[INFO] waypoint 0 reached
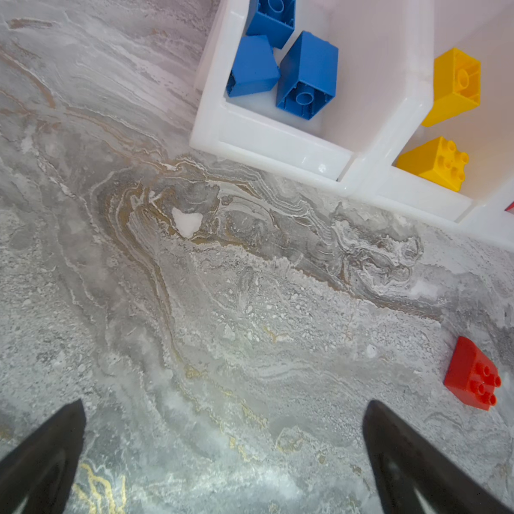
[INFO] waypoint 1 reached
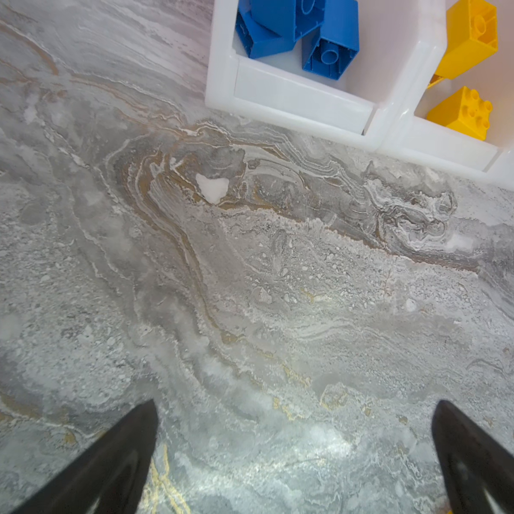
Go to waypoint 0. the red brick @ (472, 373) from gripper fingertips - 27cm
